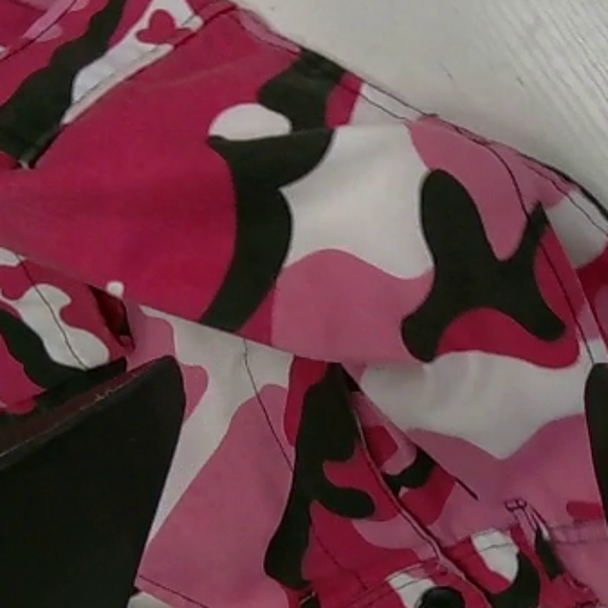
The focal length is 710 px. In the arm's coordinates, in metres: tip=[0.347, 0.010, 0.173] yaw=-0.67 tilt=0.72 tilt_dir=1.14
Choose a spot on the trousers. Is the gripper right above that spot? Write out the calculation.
Trousers: at (340, 219)
Going straight down, the gripper lands at: (453, 295)
Gap right in the image ≈ -0.039 m
Gap up in the image ≈ 0.025 m
Image right, in the arm's axes = (cos(yaw), sin(yaw)) = (cos(-0.67), sin(-0.67)) = (0.784, -0.621)
Image up, in the arm's axes = (-sin(yaw), cos(yaw)) = (0.621, 0.784)
Move = gap right * image right + gap up * image up = -0.039 * (0.784, -0.621) + 0.025 * (0.621, 0.784) = (-0.015, 0.044) m
Goal = tip + move = (0.347, 0.010) + (-0.015, 0.044) = (0.332, 0.054) m
Distance to move = sqrt((-0.015)^2 + 0.044^2) = 0.046 m
Lined up (within 0.02 m)? 0.046 >= 0.02, so no
